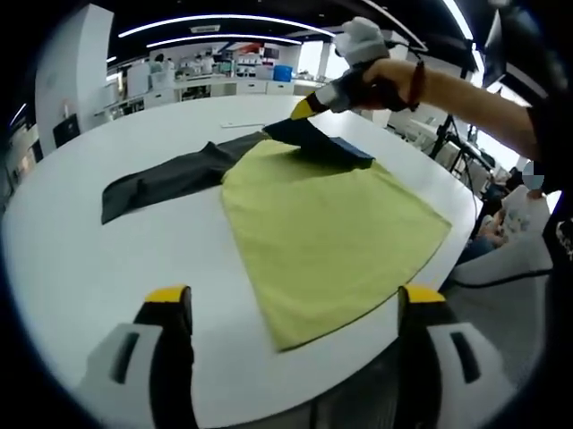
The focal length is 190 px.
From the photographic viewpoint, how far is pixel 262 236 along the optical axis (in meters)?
0.22

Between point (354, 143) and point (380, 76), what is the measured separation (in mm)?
362

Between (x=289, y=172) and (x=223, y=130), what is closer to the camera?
(x=289, y=172)

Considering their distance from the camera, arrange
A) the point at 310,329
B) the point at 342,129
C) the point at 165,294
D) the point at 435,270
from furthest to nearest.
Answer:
the point at 342,129
the point at 435,270
the point at 310,329
the point at 165,294

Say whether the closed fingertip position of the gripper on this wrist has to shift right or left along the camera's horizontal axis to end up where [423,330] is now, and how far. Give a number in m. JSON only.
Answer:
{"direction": "right", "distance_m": 0.059}

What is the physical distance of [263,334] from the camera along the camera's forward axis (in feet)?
0.45

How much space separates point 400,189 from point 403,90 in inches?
9.08

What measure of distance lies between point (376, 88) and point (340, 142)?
0.940 feet

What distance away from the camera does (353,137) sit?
575 mm

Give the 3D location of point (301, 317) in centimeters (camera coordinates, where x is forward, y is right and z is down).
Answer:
(15.3, 0.7, 9.7)

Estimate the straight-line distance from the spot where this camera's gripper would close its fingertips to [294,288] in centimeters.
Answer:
5.7

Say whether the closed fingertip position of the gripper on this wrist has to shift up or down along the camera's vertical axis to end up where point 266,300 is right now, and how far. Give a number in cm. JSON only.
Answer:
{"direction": "down", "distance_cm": 3.3}

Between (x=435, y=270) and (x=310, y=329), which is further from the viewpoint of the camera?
(x=435, y=270)

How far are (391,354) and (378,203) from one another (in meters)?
0.24

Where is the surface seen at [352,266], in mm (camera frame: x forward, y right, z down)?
(204, 67, 64)

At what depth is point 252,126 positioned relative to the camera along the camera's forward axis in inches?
20.24

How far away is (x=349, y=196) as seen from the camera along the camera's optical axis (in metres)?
0.31

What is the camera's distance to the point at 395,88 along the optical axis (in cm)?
18.1

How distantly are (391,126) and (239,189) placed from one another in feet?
17.04

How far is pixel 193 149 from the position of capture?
1.190 ft

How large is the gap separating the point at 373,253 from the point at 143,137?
2.160 ft

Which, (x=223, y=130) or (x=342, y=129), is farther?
(x=342, y=129)

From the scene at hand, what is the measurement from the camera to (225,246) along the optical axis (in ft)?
0.66

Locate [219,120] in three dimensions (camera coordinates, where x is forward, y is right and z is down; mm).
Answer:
(537, -244, -299)

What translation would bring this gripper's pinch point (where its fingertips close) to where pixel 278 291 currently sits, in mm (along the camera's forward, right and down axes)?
(46, -12, 27)

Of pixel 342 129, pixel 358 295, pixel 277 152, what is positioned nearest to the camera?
pixel 358 295

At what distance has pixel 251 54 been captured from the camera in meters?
3.89
